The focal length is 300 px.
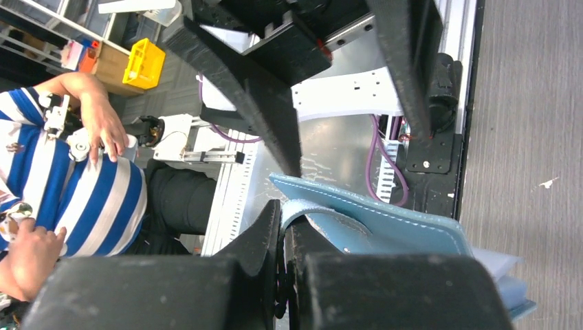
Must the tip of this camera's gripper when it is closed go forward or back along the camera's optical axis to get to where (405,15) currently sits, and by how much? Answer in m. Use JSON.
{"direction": "back", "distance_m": 0.019}

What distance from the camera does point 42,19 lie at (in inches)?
114.64

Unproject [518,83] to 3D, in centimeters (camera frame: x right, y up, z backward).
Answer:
(35.3, 13.1, -45.2)

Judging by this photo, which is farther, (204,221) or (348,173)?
(204,221)

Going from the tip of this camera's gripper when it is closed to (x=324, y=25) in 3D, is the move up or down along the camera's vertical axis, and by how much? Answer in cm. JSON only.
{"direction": "up", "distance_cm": 11.0}

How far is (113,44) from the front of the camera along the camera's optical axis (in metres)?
3.12

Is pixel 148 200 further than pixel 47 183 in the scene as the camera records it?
Yes

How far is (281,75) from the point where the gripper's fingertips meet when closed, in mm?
108

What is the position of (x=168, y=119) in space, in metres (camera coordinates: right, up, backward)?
(-0.380, 0.156, -0.946)

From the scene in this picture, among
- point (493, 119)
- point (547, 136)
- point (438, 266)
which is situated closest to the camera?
point (438, 266)

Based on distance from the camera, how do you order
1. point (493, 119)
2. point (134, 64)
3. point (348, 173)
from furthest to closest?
1. point (134, 64)
2. point (348, 173)
3. point (493, 119)

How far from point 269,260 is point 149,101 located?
137.84 inches

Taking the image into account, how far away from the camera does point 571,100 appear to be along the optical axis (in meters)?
0.41

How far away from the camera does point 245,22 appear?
0.599 ft

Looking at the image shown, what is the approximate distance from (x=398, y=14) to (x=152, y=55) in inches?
138.09

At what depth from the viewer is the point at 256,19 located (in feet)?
0.60

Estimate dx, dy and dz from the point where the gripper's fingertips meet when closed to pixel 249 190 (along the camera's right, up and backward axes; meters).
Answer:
(-0.095, -0.036, -0.608)

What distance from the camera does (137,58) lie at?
3.09 m

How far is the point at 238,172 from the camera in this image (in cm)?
79.7

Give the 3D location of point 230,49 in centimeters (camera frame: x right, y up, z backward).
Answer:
(-3.5, 7.2, -17.9)

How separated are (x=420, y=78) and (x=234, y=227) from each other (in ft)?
2.20

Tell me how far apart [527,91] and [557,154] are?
103 millimetres

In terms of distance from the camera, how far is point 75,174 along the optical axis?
951 millimetres

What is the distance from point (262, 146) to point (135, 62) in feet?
9.78

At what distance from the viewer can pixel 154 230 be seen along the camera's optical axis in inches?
41.84

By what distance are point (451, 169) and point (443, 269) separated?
1.675 feet

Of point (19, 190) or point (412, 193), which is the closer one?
point (412, 193)
